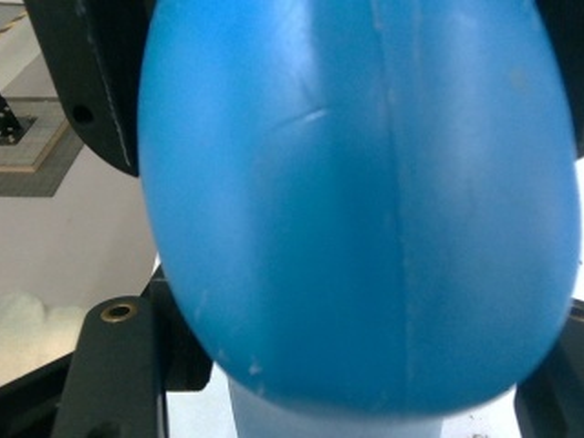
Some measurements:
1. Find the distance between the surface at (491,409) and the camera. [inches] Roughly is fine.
Maybe 8 in.
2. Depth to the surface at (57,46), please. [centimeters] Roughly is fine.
Around 5 cm.
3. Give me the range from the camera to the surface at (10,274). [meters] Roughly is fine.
Approximately 1.05 m.
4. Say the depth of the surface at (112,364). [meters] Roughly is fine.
It's roughly 0.06 m from the lens.
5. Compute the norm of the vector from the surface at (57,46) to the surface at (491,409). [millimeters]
Around 240 mm, point to point.
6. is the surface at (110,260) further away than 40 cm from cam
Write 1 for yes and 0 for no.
1
